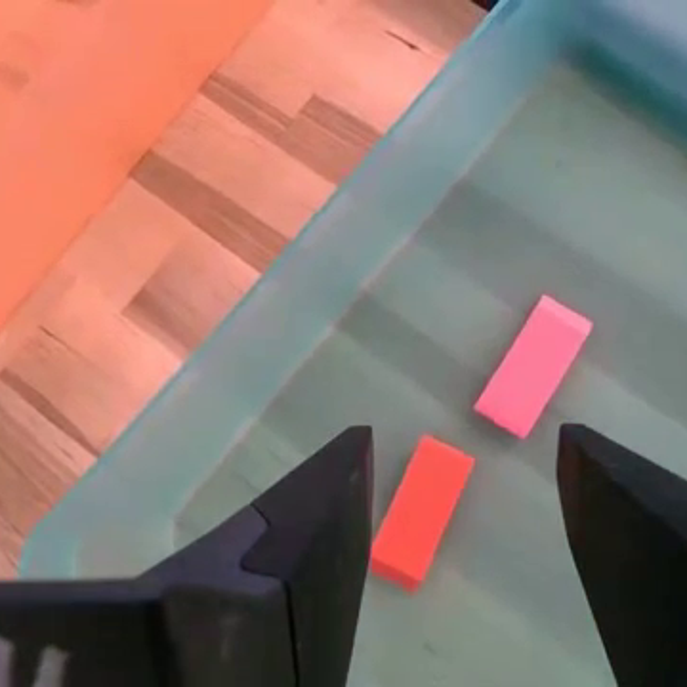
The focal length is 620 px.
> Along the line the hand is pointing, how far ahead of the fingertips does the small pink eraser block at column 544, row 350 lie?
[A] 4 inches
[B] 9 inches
[A]
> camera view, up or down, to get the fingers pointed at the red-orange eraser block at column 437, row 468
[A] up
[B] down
[B]
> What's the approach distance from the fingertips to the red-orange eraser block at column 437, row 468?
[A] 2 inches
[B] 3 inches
[B]
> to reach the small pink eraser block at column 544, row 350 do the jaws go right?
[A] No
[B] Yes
[B]
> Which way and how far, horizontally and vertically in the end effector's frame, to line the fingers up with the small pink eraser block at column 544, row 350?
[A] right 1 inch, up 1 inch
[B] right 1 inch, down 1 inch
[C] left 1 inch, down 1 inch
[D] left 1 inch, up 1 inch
[B]
